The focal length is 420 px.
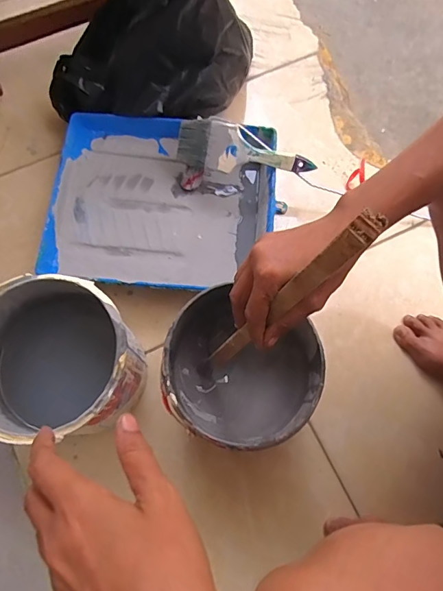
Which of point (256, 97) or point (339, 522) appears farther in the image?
point (256, 97)

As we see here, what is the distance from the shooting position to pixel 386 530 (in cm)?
32.6

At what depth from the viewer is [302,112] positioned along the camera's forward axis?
30.99 inches

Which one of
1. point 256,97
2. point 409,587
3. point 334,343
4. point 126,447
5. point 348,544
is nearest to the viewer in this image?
point 126,447

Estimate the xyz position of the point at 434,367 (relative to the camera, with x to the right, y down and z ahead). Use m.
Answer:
(0.318, 0.108, 0.621)

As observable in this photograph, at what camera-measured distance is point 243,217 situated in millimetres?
711

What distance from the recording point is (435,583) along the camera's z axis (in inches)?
11.20

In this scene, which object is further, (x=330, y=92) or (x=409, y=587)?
(x=330, y=92)

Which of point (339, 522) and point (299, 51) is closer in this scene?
point (339, 522)

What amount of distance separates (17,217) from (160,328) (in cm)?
32.8

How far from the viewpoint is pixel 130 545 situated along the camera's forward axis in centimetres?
19.0

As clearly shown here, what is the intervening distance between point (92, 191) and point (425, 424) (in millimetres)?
629

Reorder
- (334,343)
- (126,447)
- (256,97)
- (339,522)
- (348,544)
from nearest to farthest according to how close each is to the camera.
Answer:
(126,447) → (348,544) → (339,522) → (334,343) → (256,97)

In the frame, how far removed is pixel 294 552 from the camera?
1.896ft

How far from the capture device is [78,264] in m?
0.648

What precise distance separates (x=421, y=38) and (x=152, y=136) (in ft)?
2.474

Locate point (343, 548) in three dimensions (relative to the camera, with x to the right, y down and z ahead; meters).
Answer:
(0.090, 0.186, 0.305)

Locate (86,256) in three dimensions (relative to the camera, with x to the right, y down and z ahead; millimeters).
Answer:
(-213, -62, 655)

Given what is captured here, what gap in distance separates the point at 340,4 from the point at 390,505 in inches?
45.14

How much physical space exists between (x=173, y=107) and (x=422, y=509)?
0.727 m

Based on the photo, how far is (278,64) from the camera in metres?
0.817

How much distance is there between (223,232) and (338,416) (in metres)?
0.341

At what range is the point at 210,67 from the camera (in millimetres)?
662
